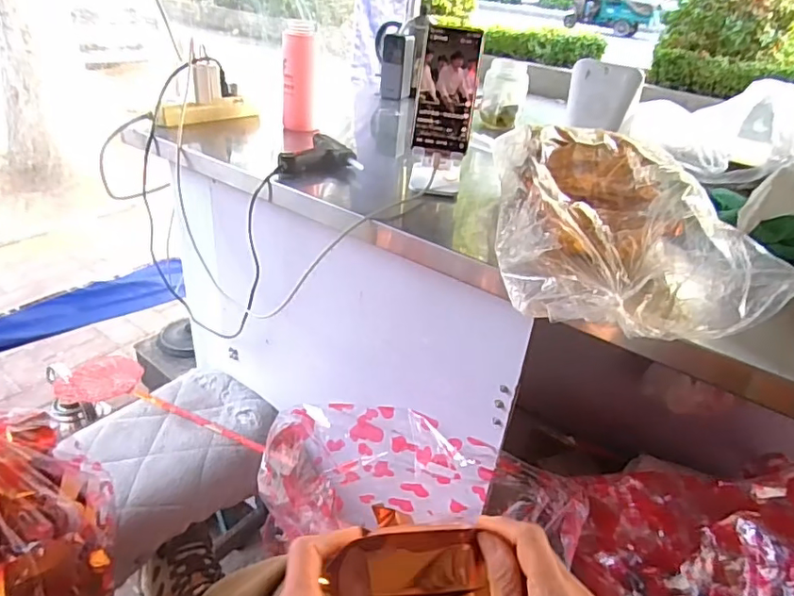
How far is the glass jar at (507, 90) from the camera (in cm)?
99.1
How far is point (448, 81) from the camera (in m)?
0.660
